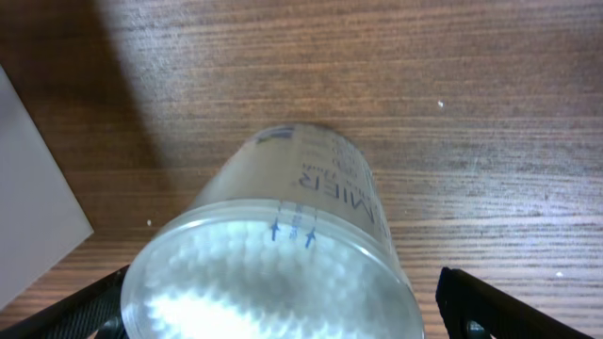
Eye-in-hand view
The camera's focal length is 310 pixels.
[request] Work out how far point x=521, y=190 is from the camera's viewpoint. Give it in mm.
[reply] 141 mm.
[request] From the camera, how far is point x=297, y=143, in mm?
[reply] 113 mm.
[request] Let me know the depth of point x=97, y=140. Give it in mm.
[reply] 154 mm.
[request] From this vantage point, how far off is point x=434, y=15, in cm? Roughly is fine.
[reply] 12 cm.
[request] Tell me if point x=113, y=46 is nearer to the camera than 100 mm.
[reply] No.
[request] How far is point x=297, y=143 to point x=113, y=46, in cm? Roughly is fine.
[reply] 10 cm.
